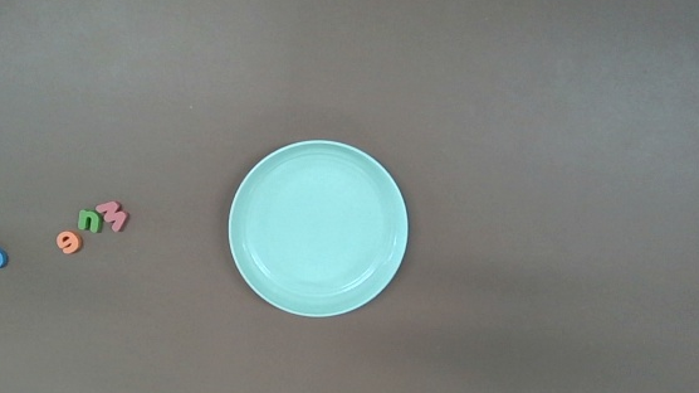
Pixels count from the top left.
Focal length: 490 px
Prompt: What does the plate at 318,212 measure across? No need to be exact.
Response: The plate at 318,212 has a width of 20 centimeters.

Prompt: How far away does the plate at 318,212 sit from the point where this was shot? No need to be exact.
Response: The camera depth at the plate at 318,212 is 55 centimeters.

